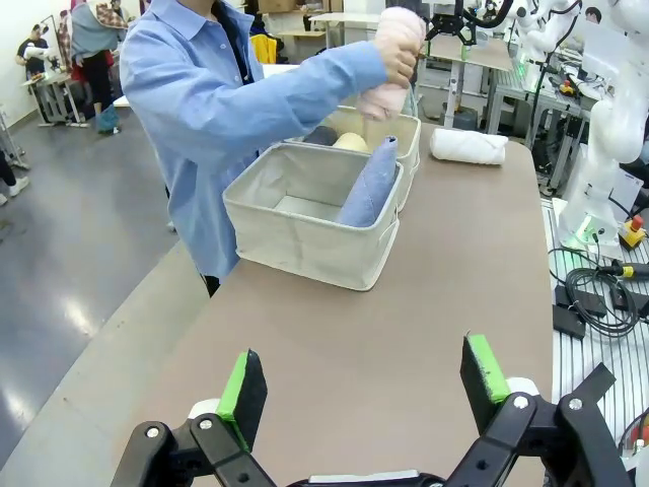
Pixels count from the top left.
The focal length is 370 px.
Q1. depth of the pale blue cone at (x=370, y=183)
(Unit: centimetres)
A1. roughly 62.2 centimetres

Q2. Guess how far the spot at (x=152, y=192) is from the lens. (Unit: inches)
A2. roughly 99.1 inches

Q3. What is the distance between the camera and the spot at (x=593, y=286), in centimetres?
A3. roughly 77.7 centimetres

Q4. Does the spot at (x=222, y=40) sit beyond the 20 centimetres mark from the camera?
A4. yes

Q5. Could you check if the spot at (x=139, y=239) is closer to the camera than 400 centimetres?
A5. yes

